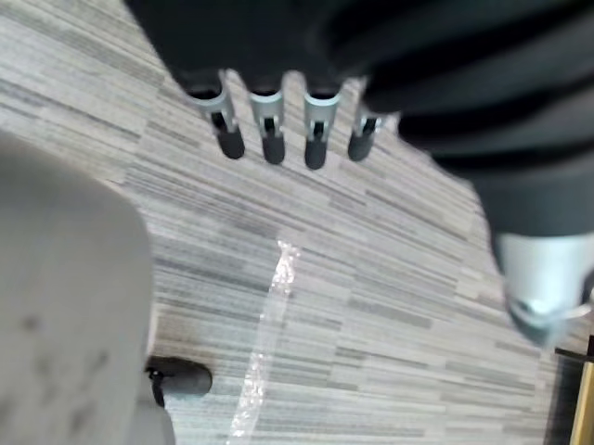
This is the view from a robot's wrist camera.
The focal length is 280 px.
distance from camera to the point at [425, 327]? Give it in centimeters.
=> 87.5 centimeters
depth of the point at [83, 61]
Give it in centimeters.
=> 51.4 centimeters
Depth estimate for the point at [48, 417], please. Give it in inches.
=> 2.9 inches
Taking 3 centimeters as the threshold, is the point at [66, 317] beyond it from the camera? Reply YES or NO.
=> YES
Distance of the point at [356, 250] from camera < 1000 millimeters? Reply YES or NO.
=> YES
